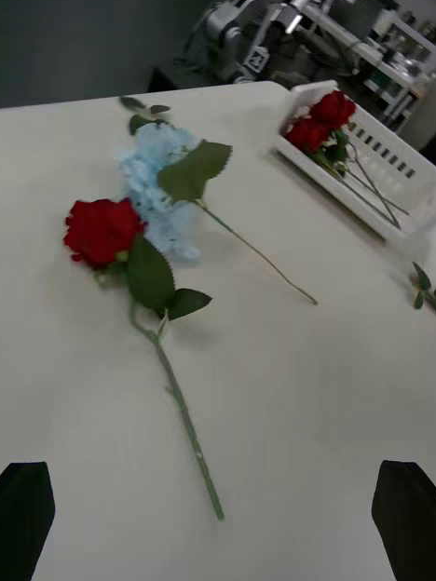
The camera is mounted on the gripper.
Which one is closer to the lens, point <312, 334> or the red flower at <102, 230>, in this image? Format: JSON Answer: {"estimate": "red flower at <102, 230>"}
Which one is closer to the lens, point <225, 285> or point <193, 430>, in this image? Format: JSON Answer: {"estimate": "point <193, 430>"}
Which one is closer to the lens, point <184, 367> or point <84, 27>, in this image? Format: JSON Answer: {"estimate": "point <184, 367>"}
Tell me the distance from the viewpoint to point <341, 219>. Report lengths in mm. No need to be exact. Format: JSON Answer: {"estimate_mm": 708}
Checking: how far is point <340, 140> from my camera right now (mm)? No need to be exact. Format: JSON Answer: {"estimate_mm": 779}
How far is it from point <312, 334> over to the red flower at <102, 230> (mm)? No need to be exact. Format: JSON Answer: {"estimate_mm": 288}
